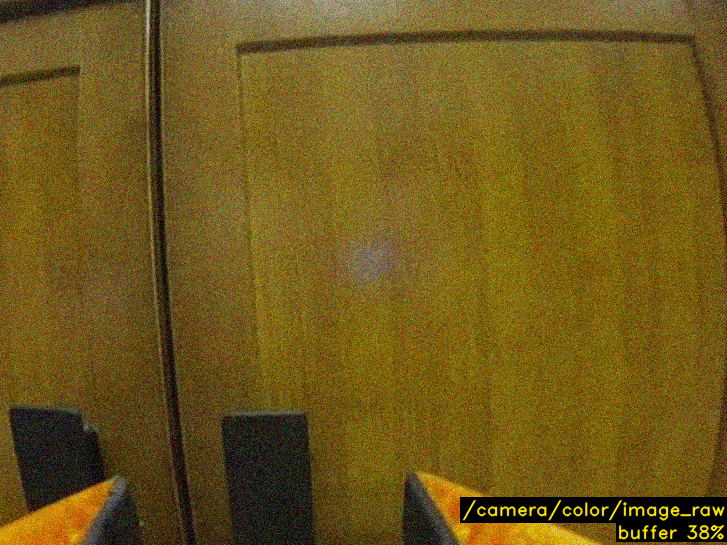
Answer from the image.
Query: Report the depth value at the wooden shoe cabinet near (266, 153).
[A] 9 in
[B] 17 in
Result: A
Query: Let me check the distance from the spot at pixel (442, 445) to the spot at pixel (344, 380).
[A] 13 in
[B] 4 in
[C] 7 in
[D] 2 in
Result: D
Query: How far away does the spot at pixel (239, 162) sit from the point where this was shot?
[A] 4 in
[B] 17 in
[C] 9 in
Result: C
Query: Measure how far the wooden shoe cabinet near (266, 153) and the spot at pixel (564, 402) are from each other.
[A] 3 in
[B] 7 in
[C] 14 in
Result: B
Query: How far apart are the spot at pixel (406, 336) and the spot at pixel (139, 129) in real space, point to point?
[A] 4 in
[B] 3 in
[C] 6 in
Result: C
